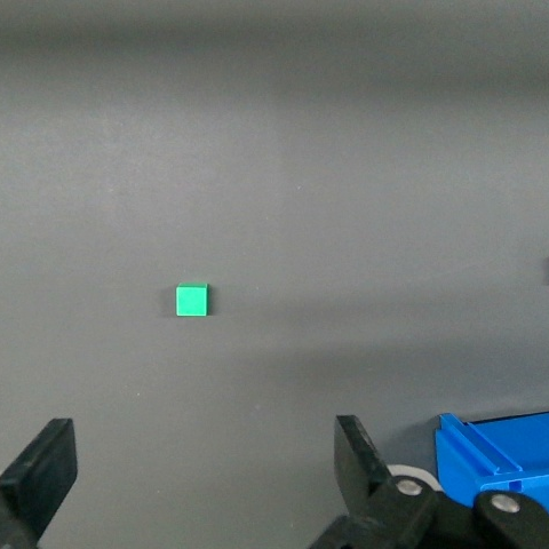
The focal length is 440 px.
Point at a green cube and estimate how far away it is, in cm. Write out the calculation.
Location: (191, 297)
Edges: (192, 283), (192, 316)
Size in pixels = 316 - 283 = 33 px
True size ≈ 4.1 cm
Distance = focal length · true size / size in pixels = 440 · 4.1 / 33 = 54.7 cm
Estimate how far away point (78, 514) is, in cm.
61.3
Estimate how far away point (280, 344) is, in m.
0.580
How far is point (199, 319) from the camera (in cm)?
57.6
